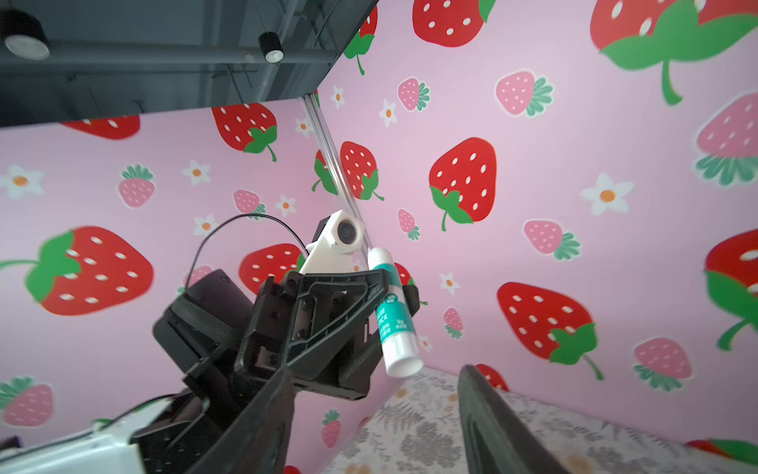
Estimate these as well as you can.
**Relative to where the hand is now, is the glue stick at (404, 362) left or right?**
right

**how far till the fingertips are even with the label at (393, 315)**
0.05 meters

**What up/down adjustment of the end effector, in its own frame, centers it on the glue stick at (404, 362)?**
down 0.02 meters

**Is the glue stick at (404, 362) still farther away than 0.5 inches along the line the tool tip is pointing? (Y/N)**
Y

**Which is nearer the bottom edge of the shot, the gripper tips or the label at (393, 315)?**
the gripper tips

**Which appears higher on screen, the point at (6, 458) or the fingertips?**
the fingertips

